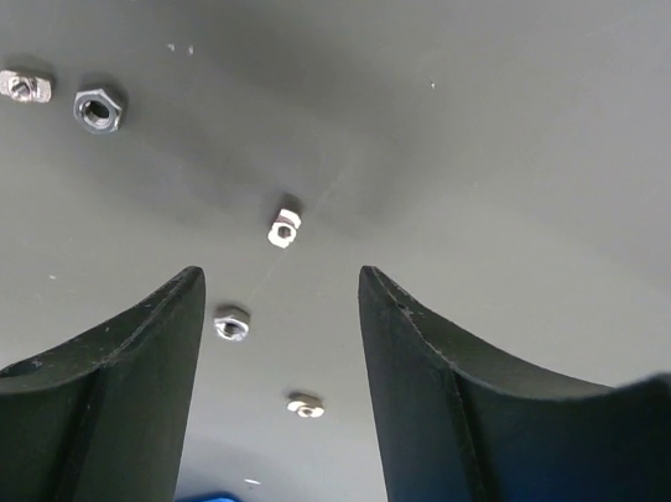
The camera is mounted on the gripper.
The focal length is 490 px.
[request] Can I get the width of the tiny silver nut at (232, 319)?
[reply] 0.014 metres
